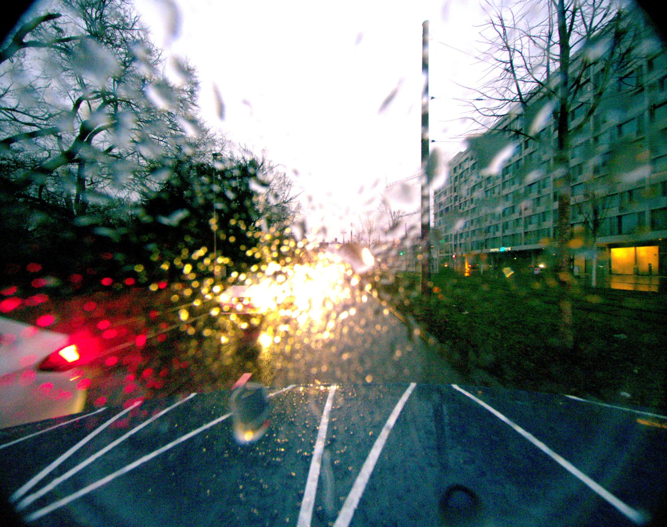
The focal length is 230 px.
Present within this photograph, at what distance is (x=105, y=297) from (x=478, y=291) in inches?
619

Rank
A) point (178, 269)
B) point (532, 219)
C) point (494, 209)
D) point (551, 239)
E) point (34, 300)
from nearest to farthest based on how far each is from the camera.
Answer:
1. point (34, 300)
2. point (178, 269)
3. point (551, 239)
4. point (532, 219)
5. point (494, 209)

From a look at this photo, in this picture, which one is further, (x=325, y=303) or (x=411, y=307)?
(x=325, y=303)

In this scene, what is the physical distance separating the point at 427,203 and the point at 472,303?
4.15 metres

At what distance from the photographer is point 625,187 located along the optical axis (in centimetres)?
2840

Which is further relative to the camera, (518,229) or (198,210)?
(518,229)

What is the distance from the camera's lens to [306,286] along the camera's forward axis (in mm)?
24002

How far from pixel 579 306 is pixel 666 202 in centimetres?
3289

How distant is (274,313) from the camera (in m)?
7.31

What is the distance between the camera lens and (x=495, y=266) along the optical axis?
54917 millimetres

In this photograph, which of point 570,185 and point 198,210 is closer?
point 198,210

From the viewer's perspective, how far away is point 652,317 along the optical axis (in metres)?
6.44

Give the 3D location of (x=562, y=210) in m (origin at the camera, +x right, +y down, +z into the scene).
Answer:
(35.66, -8.66, 36.64)

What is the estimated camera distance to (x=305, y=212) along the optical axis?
33099mm

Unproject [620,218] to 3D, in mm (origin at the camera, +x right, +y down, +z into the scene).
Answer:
(35575, -5929, 29145)

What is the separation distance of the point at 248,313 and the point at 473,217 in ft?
219

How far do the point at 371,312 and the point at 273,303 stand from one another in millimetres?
3318

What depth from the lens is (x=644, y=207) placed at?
26.6 meters

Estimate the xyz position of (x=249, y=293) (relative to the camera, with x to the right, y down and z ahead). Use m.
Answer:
(-2.63, 0.84, 7.20)

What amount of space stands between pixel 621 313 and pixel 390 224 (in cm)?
937

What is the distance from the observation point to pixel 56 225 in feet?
52.3

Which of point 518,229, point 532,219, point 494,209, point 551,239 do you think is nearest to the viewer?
point 551,239

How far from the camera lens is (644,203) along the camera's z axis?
26.6m
